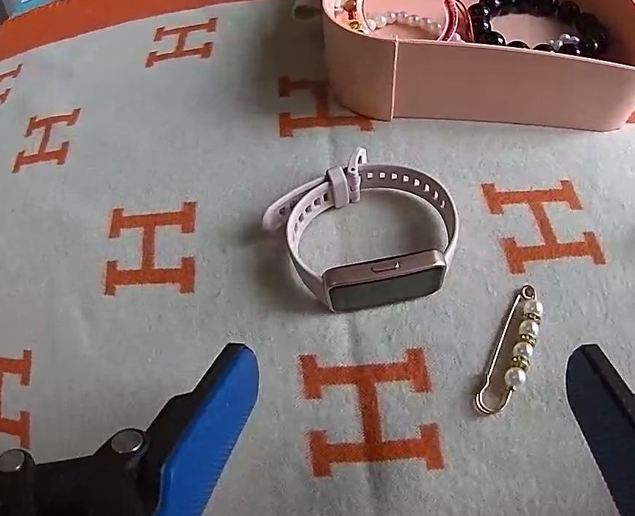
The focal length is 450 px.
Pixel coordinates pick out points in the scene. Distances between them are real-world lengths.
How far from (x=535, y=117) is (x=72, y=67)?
300 millimetres

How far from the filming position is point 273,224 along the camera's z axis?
18.3 cm

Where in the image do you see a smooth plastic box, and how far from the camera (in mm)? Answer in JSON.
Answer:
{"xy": [505, 85], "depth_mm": 181}

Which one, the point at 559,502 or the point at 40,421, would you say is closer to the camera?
the point at 559,502

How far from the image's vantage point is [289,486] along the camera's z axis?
14.4 cm

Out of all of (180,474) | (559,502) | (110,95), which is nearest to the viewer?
(180,474)

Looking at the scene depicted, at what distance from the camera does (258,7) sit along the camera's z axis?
26.7cm

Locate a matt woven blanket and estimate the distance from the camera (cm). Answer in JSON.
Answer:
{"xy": [131, 336], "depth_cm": 17.5}

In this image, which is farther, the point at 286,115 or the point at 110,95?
the point at 110,95

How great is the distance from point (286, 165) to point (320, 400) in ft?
0.343

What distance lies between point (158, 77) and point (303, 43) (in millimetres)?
89

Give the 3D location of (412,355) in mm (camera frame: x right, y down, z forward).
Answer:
(34, 36, 159)

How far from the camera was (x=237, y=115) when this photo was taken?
0.222 m

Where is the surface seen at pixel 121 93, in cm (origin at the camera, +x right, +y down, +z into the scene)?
(-12.2, -9.5, 24.3)

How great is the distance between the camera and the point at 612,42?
20.5 centimetres

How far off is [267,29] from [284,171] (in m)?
0.114

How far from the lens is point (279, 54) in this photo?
0.241 metres

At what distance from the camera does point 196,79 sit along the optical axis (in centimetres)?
23.9

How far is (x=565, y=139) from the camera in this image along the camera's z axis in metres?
0.195
